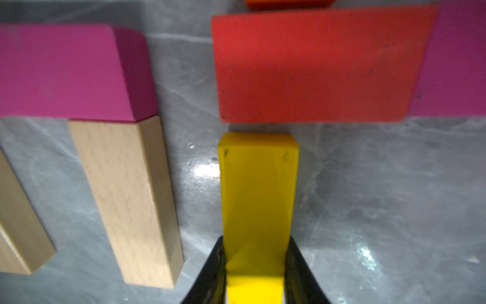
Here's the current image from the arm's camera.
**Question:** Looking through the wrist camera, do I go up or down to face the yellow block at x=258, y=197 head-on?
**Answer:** up

